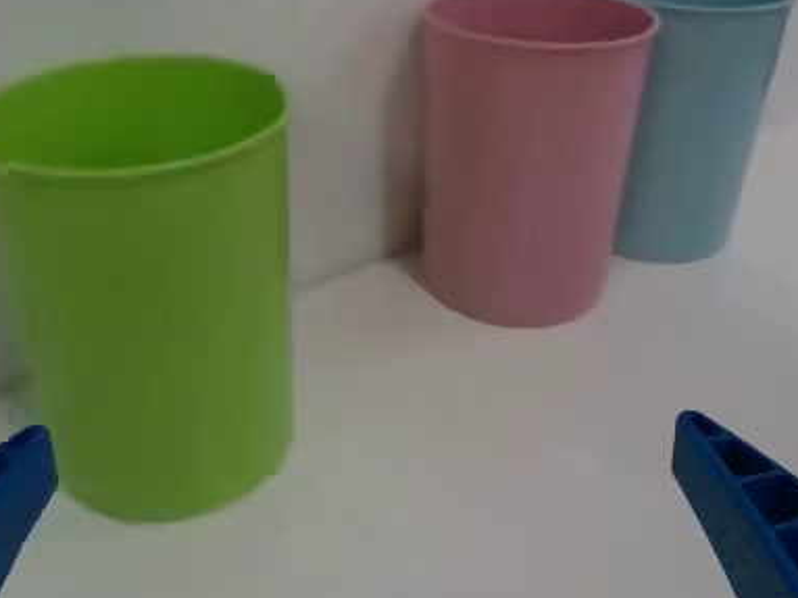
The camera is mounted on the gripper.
1. Does the photo show a pink bin?
yes
2. Locate a lime green bin and estimate the distance from the camera (centimeters).
(140, 284), 37.7 cm
